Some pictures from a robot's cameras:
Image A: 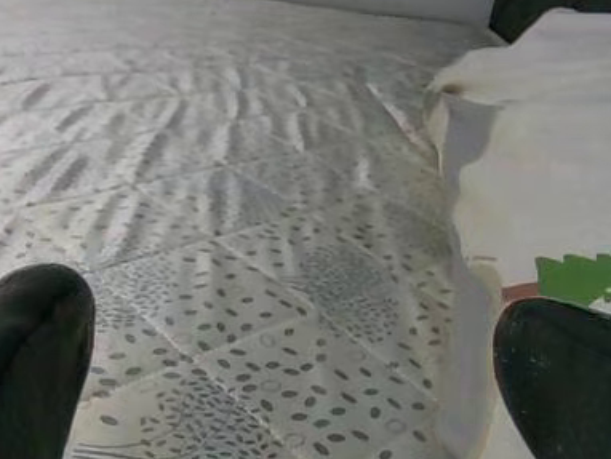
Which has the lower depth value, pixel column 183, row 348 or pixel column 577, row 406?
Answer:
Pixel column 577, row 406.
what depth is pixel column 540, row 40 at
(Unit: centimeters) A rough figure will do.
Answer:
58 cm.
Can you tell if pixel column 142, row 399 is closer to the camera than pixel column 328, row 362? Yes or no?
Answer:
Yes.
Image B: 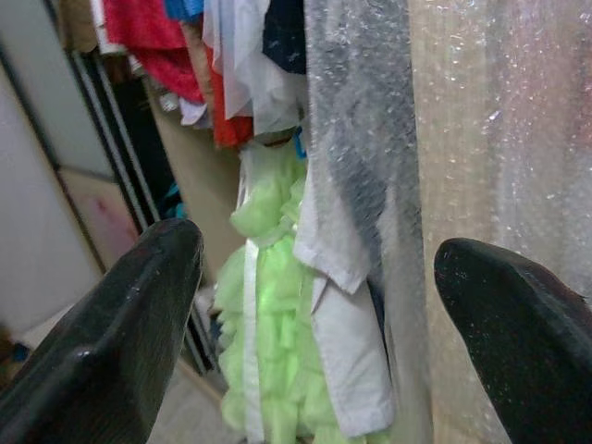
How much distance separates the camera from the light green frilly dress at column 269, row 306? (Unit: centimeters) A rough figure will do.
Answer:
69 cm.
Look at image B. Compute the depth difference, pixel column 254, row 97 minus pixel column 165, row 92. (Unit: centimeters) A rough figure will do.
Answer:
-19 cm.
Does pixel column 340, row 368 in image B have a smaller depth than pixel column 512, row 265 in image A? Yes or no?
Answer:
No.
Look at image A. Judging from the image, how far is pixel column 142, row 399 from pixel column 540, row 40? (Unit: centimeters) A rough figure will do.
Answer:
45 cm.
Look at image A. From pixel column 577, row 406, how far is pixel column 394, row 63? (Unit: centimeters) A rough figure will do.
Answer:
99 cm.
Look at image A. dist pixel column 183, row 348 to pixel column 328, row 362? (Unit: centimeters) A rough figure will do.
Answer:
8 cm.
